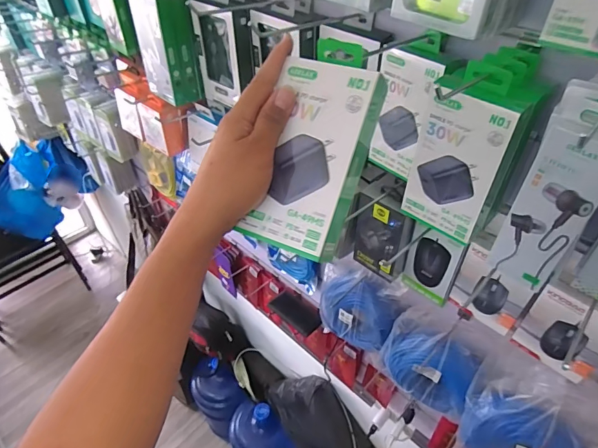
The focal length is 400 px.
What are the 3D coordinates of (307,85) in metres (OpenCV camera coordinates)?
(0.008, -0.120, 0.347)

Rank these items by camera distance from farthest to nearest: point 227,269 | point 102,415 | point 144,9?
point 227,269 > point 144,9 > point 102,415

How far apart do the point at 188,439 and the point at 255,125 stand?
174.7cm

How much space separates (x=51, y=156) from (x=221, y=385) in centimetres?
131.5

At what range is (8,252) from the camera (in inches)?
82.48

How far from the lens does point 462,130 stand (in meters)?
0.39

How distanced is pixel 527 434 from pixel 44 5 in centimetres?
135.0

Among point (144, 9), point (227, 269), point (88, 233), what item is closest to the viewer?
point (144, 9)

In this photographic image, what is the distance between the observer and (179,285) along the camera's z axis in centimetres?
34.2

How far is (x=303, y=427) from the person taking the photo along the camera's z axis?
51.99 inches

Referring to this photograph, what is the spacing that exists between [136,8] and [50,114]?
3.360 feet

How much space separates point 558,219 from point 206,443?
177.6 centimetres

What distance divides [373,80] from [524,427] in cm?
57.3

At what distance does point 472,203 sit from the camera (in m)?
0.41

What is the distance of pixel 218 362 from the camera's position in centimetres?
155.3

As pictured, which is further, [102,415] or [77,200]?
[77,200]

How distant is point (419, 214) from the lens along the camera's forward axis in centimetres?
47.5

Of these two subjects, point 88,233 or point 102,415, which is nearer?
point 102,415

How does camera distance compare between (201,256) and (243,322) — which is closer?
(201,256)

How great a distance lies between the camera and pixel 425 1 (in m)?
0.36

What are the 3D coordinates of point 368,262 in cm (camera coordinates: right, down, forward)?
(11.6, 6.3, 65.7)

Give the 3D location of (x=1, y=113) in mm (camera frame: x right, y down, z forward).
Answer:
(-1419, -529, 1989)

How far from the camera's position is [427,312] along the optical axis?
67.5cm
